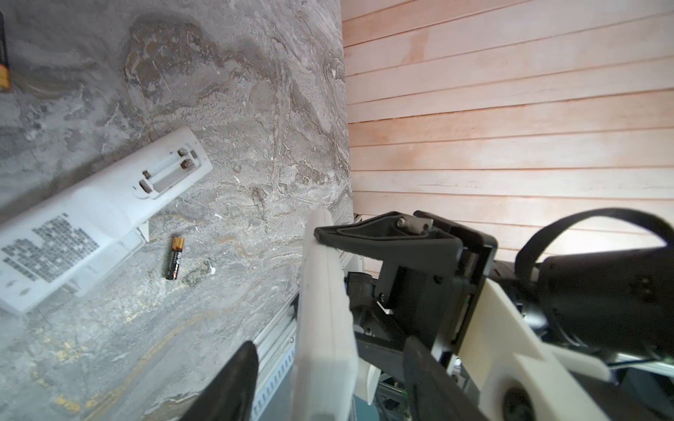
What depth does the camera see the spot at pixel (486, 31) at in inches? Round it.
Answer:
about 21 inches
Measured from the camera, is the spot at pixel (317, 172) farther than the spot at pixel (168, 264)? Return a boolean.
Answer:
true
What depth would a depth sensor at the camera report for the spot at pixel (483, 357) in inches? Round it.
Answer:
about 5 inches
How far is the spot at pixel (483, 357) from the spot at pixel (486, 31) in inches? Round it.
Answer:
about 26 inches
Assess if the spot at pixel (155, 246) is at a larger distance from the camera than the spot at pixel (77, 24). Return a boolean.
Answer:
true
